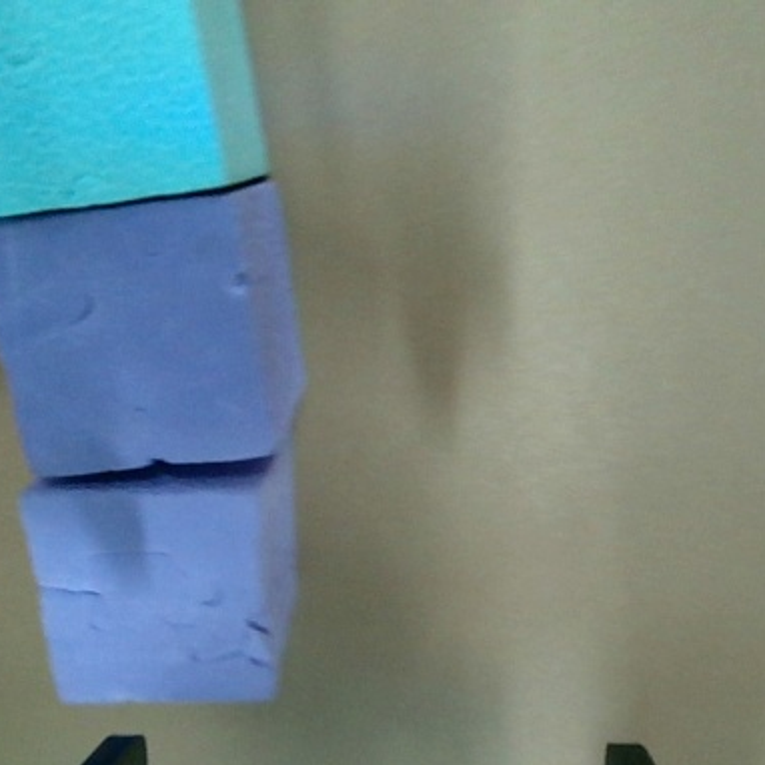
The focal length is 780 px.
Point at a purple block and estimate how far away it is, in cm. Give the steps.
Location: (143, 319)
Edges: (118, 207), (154, 461)
Size in the image = √((154 − 118)² + (461 − 207)²) = 257 px
Real size ≈ 5.6 cm
Distance from the camera = focal length × real size ÷ size in the image = 780 × 5.6 ÷ 257 = 17.0 cm
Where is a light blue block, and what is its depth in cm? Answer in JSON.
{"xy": [49, 105], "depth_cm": 14.8}
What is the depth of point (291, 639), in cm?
26.8
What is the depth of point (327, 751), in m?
0.289
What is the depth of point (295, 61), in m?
0.198
